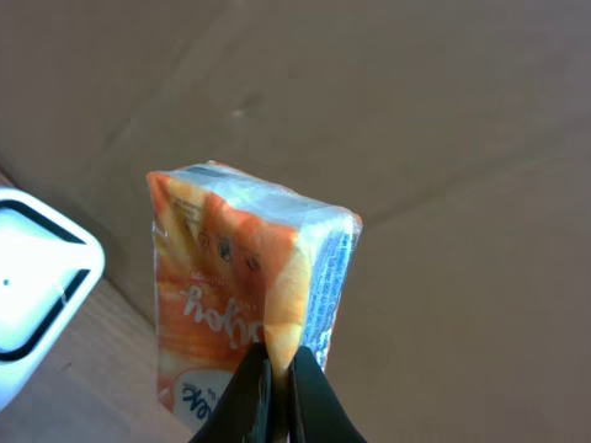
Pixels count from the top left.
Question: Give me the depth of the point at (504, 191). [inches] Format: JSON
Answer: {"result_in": 8}

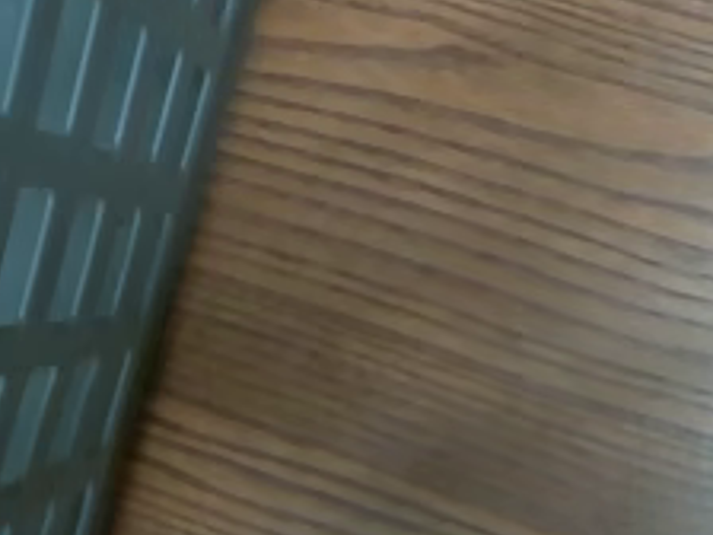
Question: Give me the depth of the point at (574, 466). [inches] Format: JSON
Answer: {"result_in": 11}

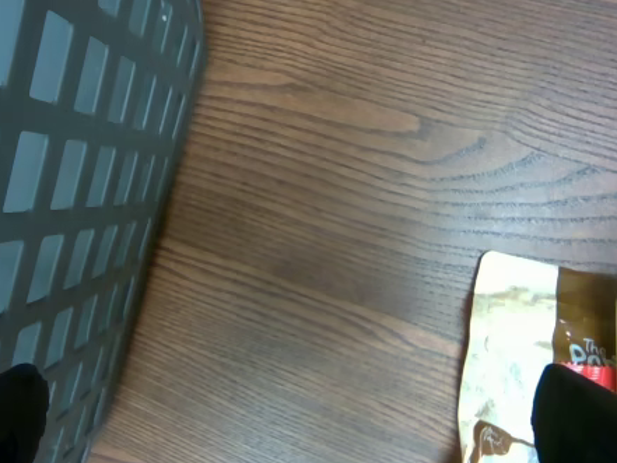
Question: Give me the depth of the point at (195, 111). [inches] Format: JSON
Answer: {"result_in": 12}

